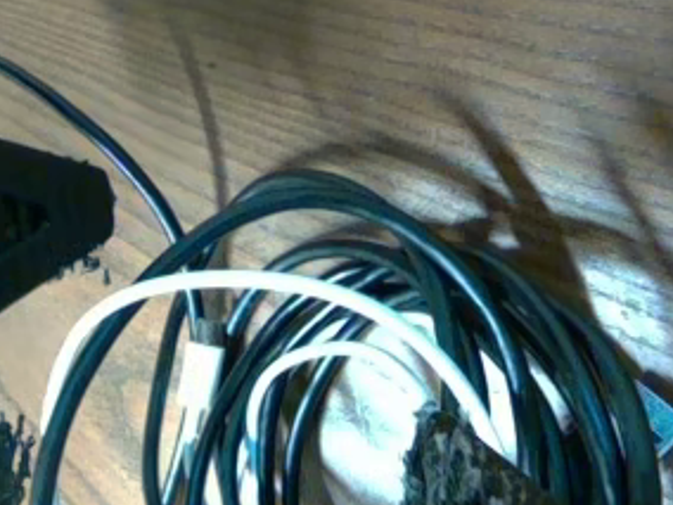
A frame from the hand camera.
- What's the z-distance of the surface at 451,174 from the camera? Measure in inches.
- 6.9 inches
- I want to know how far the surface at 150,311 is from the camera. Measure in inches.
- 9.1 inches
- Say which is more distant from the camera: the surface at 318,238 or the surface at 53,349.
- The surface at 53,349
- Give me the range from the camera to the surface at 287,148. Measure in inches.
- 7.8 inches
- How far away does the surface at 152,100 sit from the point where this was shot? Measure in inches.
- 8.7 inches
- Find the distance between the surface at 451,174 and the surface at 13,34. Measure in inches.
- 6.7 inches
